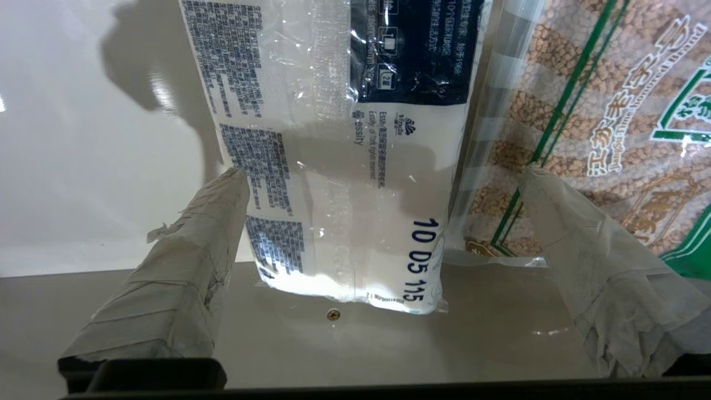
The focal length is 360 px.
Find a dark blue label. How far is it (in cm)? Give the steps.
Position in the image: (413, 35)
Endpoints: (351, 52), (474, 52)
Size in the image = 474 − 351 = 123 px
Actual size ≈ 3.4 cm
Distance = focal length × actual size / size in the image = 360 × 3.4 / 123 = 10.0 cm
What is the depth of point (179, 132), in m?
0.16
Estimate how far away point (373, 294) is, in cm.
17.5
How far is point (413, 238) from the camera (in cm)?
14.5
